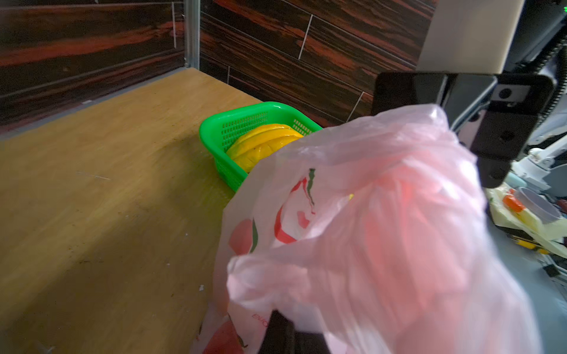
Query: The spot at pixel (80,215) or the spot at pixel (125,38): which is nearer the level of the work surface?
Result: The spot at pixel (80,215).
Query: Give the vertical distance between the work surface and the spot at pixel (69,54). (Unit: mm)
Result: 79mm.
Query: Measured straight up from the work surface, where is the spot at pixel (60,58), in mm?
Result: 75mm.
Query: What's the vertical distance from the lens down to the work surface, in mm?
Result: 318mm.
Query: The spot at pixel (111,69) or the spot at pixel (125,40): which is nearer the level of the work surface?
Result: The spot at pixel (111,69).
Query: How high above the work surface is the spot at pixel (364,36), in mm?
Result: 257mm.
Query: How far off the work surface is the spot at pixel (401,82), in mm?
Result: 288mm.
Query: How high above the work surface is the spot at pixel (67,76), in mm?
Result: 44mm.
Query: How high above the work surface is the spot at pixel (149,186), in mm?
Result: 0mm.
